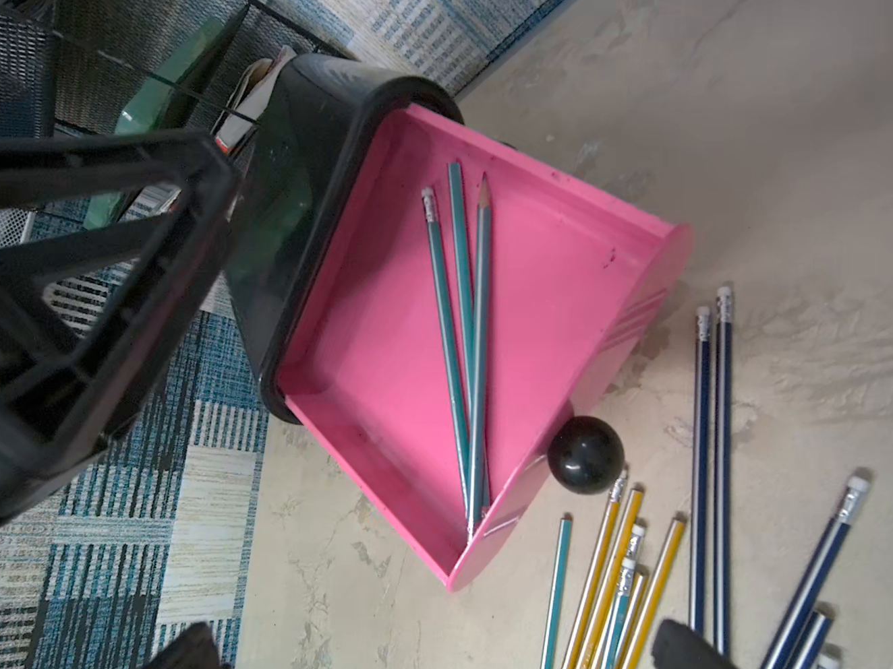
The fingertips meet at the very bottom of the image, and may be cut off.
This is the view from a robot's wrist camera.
Are you pointing at the pencil at (x=427, y=192) closely enough that the miss is under 4 cm?
No.
How far should you strafe to line up with the black knob? Tell me briefly.
Something like 5.9 cm to the right.
After going 20 cm forward, am I still short of the black knob?
No.
How far in the gripper's pointing direction does the pencil at (x=427, y=192) lie beyond the fingertips? Tell me briefly.
Close to 21.5 cm.
